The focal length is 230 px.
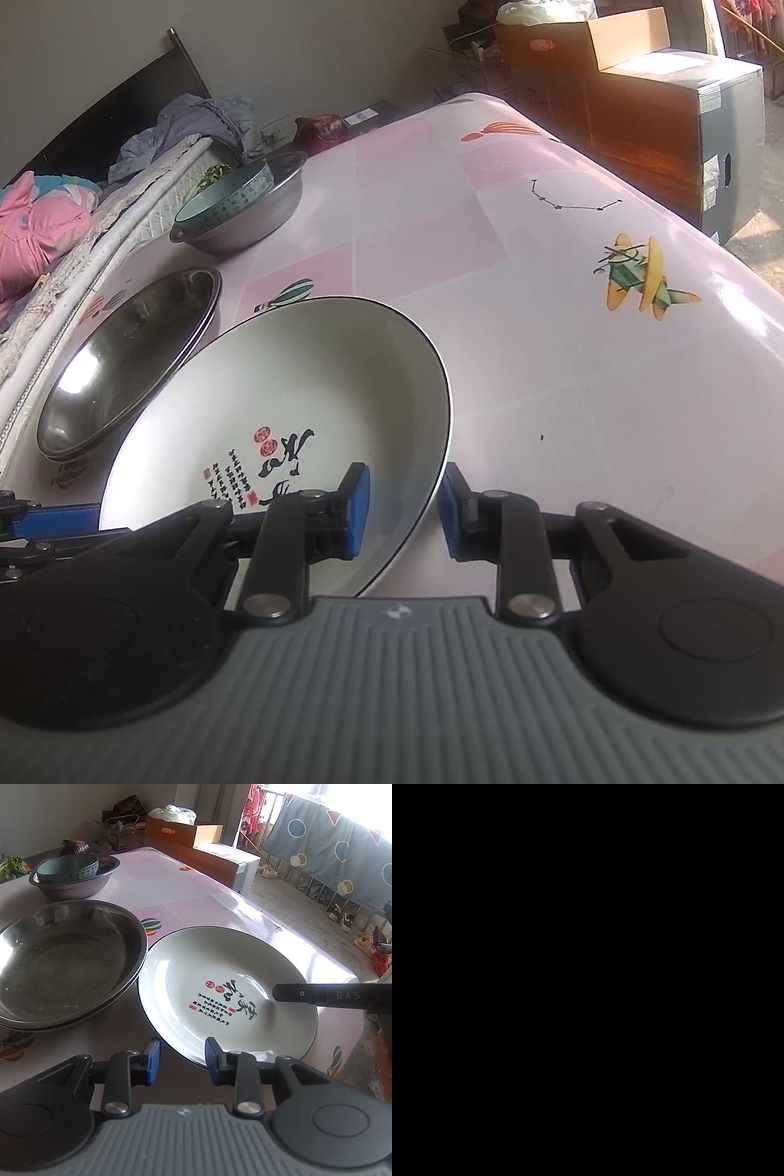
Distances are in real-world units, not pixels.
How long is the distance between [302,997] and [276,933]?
0.210 metres

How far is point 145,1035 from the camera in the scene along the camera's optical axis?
19.3cm

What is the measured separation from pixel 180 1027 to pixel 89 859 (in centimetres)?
35.9

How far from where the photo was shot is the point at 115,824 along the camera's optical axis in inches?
54.61

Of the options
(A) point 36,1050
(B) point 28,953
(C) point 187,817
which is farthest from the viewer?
(C) point 187,817

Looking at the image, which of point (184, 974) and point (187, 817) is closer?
point (184, 974)

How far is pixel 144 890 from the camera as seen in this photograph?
0.381 meters

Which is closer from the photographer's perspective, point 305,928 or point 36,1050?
point 36,1050

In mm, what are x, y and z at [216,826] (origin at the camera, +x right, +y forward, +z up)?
(131, 1069, 878)

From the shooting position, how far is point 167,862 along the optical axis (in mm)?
515

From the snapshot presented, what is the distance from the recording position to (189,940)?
23.7 cm

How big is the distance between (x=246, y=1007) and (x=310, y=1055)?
0.338 ft

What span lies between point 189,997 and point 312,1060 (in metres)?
0.160

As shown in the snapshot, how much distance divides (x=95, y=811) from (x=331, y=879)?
7.395ft

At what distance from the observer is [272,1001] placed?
22.5 cm

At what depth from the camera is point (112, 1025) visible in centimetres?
19.3

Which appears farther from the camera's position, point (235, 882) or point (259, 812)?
point (259, 812)

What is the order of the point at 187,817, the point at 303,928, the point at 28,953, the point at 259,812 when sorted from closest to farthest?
the point at 28,953, the point at 187,817, the point at 303,928, the point at 259,812

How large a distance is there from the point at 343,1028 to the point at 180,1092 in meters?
0.248

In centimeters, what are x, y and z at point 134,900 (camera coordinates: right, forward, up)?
(-10.2, 35.4, 13.5)

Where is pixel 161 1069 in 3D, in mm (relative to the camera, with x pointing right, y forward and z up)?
(-28, 176, -74)

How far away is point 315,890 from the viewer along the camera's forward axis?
80.75 inches

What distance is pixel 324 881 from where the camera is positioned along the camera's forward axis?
1.879 meters
